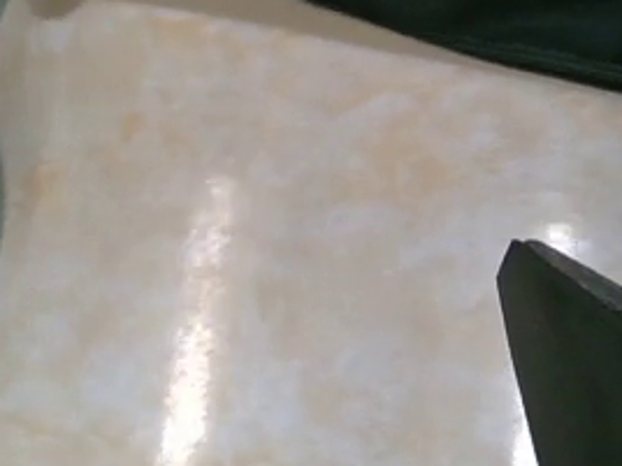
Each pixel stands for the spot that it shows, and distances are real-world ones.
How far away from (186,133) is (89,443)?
0.15 m

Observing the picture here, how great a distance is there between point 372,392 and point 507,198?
10.6 cm

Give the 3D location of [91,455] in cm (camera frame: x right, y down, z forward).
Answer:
(-10.1, 10.1, 42.2)

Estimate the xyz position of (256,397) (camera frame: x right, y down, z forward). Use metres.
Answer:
(-0.025, 0.073, 0.419)

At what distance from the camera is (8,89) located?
41.9 centimetres

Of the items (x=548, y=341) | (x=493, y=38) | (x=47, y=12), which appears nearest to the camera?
(x=548, y=341)

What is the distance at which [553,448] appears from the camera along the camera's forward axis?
13.3 cm

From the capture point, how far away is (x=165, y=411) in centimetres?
42.1

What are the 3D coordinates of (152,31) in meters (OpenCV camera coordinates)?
(-0.075, -0.095, 0.417)

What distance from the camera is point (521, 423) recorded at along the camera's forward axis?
16.38 inches

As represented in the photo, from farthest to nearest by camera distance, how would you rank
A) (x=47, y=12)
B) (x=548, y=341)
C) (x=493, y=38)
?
(x=47, y=12) → (x=493, y=38) → (x=548, y=341)

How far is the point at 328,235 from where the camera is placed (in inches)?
16.40

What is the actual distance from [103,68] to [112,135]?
32mm

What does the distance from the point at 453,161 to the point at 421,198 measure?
2.2 cm

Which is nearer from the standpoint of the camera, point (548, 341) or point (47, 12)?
point (548, 341)

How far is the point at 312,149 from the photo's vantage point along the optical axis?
41.6 centimetres

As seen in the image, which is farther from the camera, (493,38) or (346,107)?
(346,107)

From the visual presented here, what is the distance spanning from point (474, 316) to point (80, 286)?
7.08 inches

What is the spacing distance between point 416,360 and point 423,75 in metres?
0.13

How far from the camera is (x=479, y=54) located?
36.0 centimetres

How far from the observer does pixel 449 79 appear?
0.41m

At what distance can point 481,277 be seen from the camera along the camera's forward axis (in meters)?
0.41

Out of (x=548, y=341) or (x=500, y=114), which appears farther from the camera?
(x=500, y=114)
